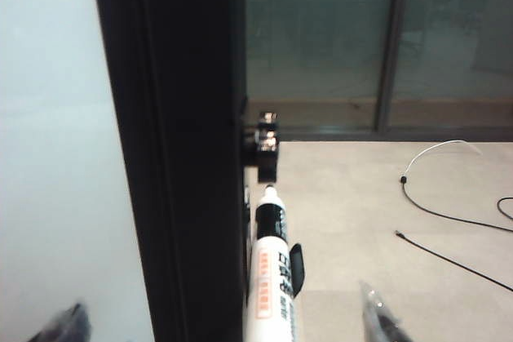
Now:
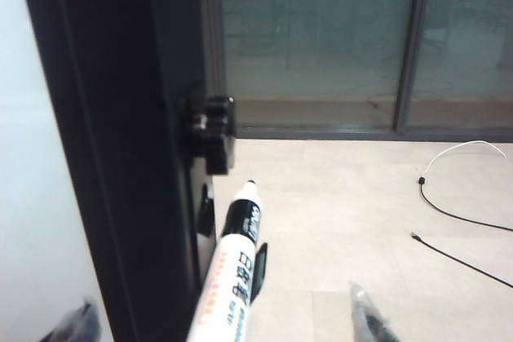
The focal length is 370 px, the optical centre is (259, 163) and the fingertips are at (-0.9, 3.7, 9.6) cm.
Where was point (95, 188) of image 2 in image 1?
[158, 194]
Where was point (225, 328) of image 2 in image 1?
[282, 322]
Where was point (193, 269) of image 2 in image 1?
[244, 269]
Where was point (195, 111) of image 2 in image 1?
[246, 126]
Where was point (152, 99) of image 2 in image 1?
[222, 117]
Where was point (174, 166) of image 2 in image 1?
[235, 175]
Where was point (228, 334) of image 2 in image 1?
[285, 327]
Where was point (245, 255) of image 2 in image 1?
[283, 255]
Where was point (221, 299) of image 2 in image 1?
[272, 295]
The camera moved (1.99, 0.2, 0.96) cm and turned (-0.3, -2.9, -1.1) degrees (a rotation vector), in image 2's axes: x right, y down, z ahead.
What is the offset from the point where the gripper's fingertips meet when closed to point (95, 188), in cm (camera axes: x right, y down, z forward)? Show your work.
Match in image 1: (158, 194)
Lens distortion: small
With the camera's turn undone = (158, 194) rotated by (0.3, 2.9, 1.1) degrees = (177, 190)
Shift in x = 177 - 95 = 82 px
Pixels from centre = 177 - 259 = -82 px
Depth = (focal length * move right - pixels from centre * move ahead) / shift = (370 * 1.99 - (-82) * 0.96) / 82 = (736.3 - (-78.72)) / 82 = 815.02 / 82 = 9.9 cm
Right of the camera = (x - centre x) * depth / focal length = (95 - 259) * 9.9 / 370 = -4.4 cm
Down from the camera = (y - centre y) * depth / focal length = (188 - 163) * 9.9 / 370 = 0.7 cm
From the fingertips = (right, down, depth) - fingertips = (-4.4, 0.7, 9.9) - (-0.9, 3.7, 9.6) = (-3.5, -3.0, 0.3) cm
Between the fingers? no
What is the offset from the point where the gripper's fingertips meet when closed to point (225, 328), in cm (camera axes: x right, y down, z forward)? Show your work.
Match in image 1: (282, 322)
Lens distortion: small
With the camera's turn undone = (282, 322) rotated by (0.3, 2.9, 1.1) degrees = (298, 321)
Shift in x = 298 - 225 = 73 px
Pixels from centre = 298 - 259 = 39 px
Depth = (focal length * move right - pixels from centre * move ahead) / shift = (370 * 1.99 - 39 * 0.96) / 73 = (736.3 - 37.44) / 73 = 698.86 / 73 = 9.6 cm
Right of the camera = (x - centre x) * depth / focal length = (225 - 259) * 9.6 / 370 = -0.9 cm
Down from the camera = (y - centre y) * depth / focal length = (328 - 163) * 9.6 / 370 = 4.3 cm
From the fingertips = (right, down, depth) - fingertips = (-0.9, 4.3, 9.6) - (-0.9, 3.7, 9.6) = (0.0, 0.6, 0.0) cm
Between the fingers? yes
